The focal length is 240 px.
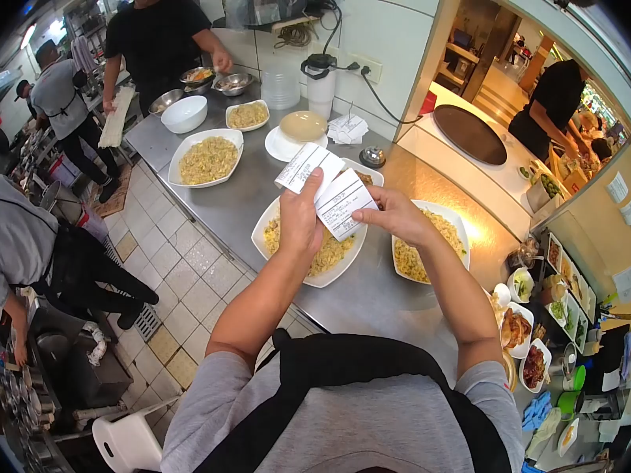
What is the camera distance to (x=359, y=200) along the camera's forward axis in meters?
0.338

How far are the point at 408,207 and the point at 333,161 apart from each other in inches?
4.79

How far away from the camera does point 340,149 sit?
747 millimetres

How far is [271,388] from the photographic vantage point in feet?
0.687

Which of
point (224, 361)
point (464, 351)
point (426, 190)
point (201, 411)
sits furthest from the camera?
point (426, 190)

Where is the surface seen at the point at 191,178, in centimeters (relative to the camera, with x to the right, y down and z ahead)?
(-34.7, -16.6, 60.4)

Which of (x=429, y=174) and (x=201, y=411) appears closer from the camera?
(x=201, y=411)

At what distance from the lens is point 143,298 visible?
1317mm

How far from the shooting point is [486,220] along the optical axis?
0.649 metres

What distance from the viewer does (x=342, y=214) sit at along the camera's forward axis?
1.120 feet

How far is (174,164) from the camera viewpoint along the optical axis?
62.2 centimetres

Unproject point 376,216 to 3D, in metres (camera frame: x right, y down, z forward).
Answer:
(0.083, -0.027, 0.323)

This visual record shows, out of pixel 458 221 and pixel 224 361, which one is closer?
pixel 224 361

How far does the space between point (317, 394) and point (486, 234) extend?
73.3 centimetres

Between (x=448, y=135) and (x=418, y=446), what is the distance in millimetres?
1051

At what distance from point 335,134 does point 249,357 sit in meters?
0.669

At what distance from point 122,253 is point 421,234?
80.28 inches

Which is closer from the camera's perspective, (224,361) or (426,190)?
(224,361)

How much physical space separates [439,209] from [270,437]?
2.075 feet

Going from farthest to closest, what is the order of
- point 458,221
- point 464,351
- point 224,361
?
point 458,221
point 464,351
point 224,361

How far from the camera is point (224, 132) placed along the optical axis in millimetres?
696

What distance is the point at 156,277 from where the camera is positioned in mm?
1388

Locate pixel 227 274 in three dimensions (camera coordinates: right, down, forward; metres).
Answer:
(-0.548, 0.229, 1.417)
